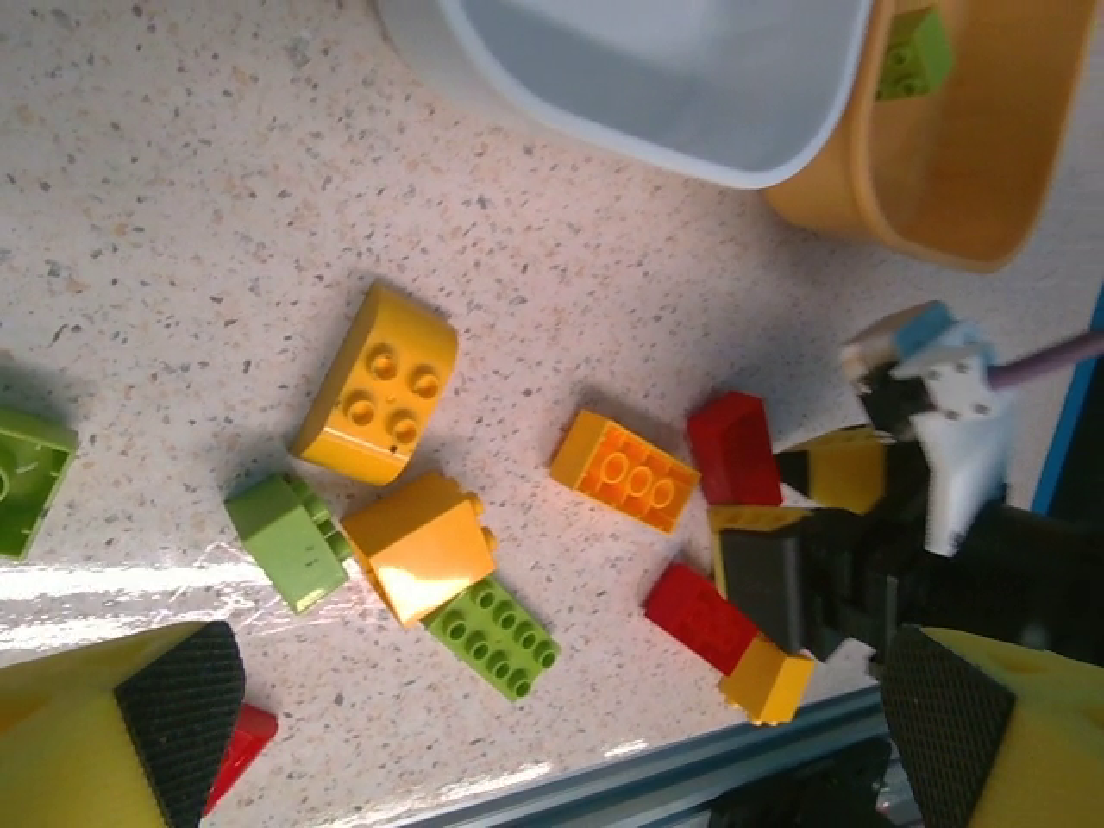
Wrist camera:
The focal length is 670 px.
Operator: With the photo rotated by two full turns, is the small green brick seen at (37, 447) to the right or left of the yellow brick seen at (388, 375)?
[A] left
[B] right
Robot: A
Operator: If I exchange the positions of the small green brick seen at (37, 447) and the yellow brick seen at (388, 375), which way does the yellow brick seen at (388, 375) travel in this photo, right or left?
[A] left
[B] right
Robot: A
